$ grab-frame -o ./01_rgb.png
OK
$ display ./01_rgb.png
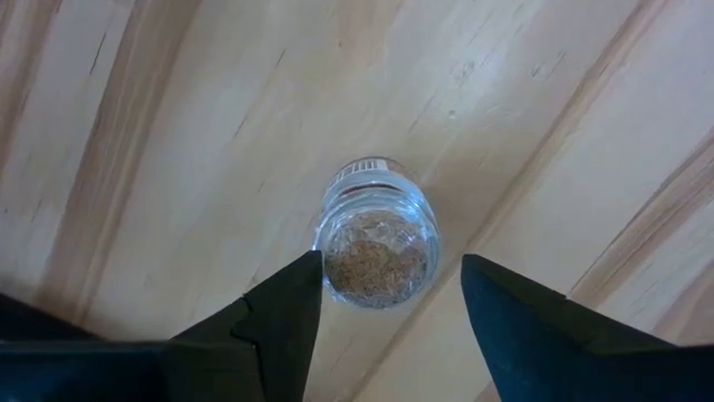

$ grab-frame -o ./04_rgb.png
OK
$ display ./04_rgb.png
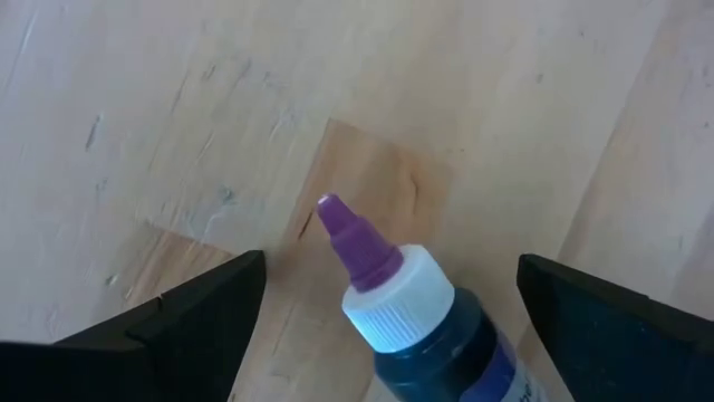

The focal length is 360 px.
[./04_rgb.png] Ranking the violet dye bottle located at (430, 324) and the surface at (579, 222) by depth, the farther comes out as the surface at (579, 222).
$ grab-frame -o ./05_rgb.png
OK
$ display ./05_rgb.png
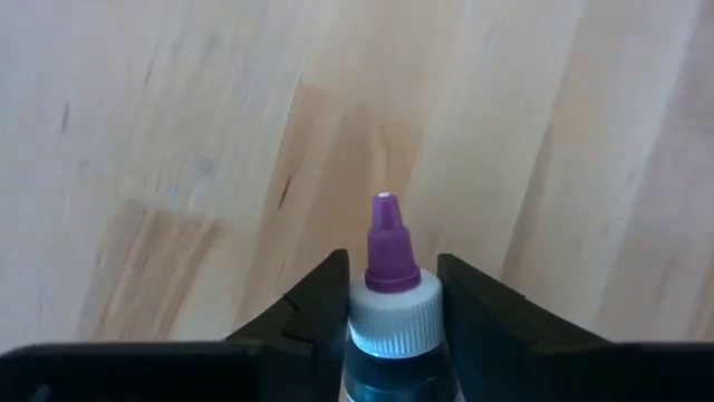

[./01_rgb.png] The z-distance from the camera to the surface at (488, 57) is 5.3 inches.
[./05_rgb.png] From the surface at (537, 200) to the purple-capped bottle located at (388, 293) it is 2.8 inches.
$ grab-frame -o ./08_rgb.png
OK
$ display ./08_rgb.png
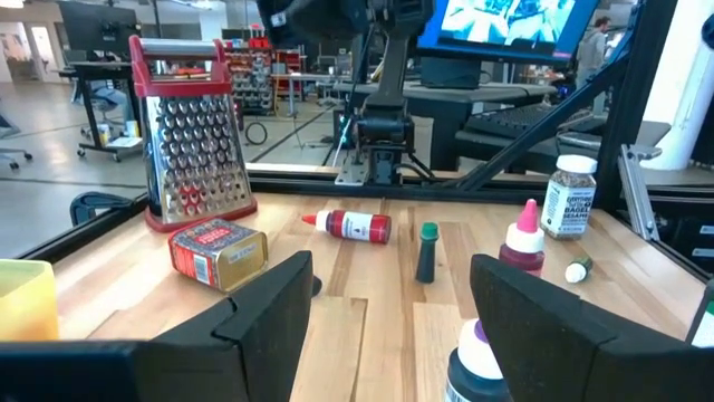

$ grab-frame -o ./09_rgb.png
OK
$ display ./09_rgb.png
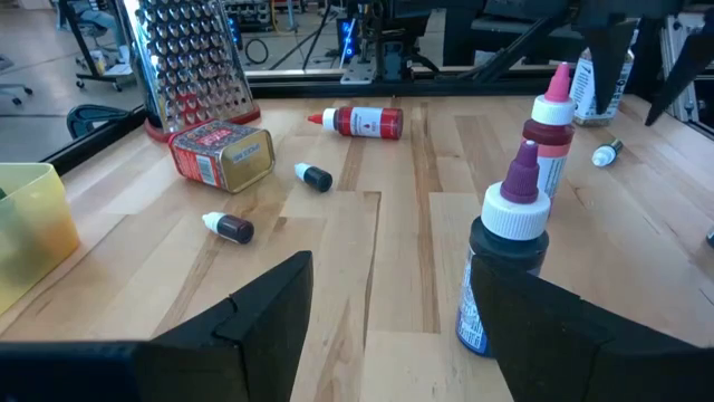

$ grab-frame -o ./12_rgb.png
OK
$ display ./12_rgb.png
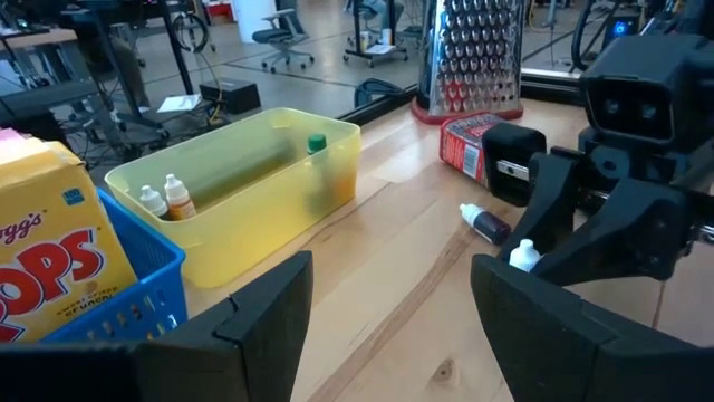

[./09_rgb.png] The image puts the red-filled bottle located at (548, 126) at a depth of 10.1 inches.
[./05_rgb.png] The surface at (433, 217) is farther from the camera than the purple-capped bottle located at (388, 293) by 1.2 inches.
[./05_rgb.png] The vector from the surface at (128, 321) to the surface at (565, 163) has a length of 6.1 inches.
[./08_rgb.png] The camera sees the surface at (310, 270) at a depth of 4.1 inches.
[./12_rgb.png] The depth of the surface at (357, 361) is 8.1 inches.
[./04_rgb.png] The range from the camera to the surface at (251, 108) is 3.9 inches.
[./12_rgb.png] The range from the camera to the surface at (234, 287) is 10.3 inches.
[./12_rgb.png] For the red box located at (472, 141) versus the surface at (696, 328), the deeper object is the red box located at (472, 141).
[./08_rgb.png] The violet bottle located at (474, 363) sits 6.7 inches from the camera.
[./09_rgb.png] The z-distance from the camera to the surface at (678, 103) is 17.8 inches.
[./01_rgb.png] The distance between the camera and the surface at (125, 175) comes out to 6.0 inches.
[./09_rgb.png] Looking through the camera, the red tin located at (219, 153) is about 13.0 inches away.
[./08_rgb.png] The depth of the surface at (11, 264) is 11.2 inches.
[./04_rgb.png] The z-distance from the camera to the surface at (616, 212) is 4.6 inches.
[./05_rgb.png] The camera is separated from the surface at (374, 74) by 4.5 inches.
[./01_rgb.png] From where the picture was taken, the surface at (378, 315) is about 6.8 inches away.
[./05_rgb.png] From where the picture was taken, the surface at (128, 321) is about 4.3 inches away.
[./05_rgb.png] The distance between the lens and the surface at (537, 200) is 5.1 inches.
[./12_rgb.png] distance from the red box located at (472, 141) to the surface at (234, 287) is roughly 9.7 inches
